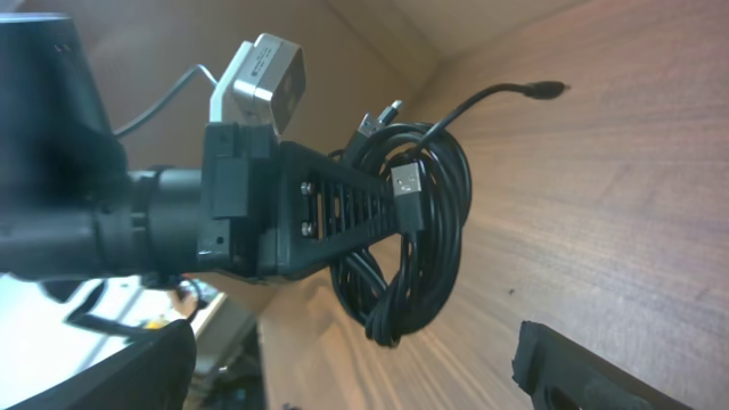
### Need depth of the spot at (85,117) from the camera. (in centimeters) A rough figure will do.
It's roughly 16cm from the lens.

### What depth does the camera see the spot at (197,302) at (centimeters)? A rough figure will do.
192cm.

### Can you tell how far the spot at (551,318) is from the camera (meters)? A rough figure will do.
About 0.30m from the camera.

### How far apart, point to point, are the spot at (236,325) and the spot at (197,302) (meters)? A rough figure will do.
It's about 0.31m.

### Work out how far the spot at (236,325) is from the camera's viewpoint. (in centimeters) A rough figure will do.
Somewhere near 213cm.

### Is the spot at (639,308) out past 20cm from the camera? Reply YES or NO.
YES

